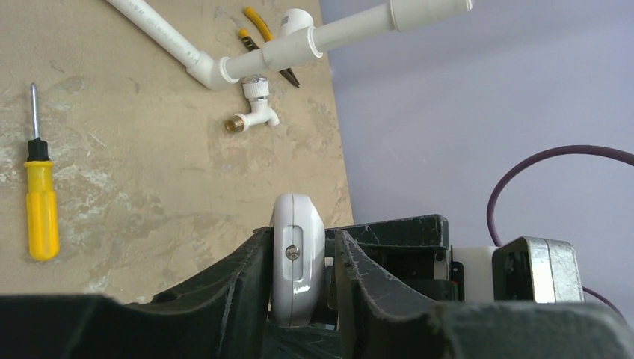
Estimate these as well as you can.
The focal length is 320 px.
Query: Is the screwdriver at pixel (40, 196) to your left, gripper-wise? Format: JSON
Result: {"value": true}
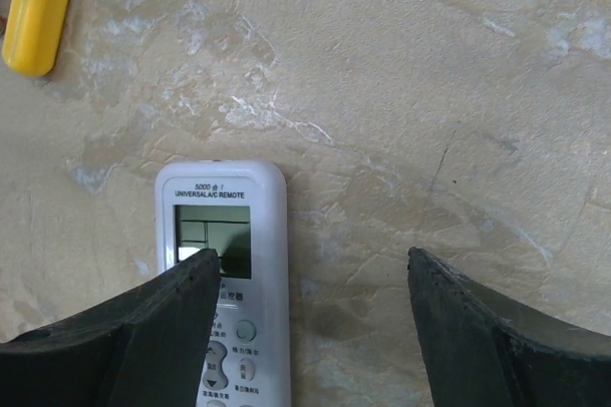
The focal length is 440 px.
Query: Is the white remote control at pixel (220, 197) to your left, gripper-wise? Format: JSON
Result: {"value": true}
